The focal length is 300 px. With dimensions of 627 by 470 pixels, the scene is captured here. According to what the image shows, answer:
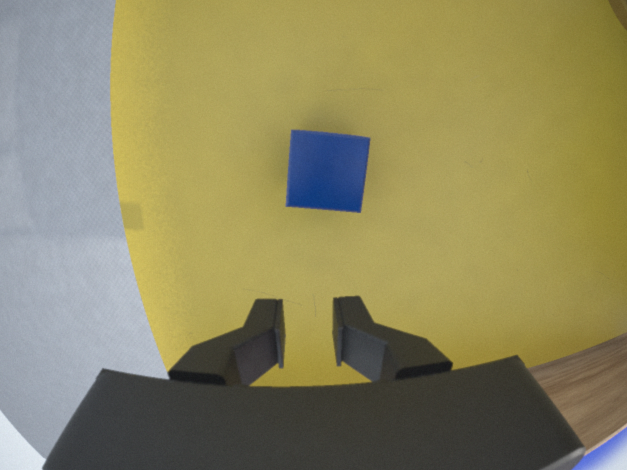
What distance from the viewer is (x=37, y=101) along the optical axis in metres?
0.773

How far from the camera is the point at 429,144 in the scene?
7.01 inches

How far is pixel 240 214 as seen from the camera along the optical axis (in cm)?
19.4

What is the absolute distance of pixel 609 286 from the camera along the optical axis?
0.228 metres

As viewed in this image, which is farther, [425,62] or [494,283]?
[494,283]

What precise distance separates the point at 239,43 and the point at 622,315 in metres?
0.559

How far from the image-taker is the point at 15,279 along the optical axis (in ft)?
3.544

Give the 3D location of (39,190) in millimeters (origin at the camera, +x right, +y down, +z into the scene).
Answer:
(-1229, -197, 912)

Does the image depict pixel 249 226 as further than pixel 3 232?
No

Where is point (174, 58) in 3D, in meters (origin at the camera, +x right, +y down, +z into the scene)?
(-0.091, -0.116, 0.155)

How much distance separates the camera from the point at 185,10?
143 mm

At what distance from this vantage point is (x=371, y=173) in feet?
0.607

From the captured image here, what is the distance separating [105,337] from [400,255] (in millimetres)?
1575

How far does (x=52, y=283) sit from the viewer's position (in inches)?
42.51

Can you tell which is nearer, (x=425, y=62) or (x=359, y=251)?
(x=425, y=62)

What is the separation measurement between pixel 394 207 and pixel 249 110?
4.47 inches

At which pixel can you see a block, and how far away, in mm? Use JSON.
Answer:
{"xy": [327, 170], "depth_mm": 145}

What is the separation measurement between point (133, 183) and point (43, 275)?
1.557 metres
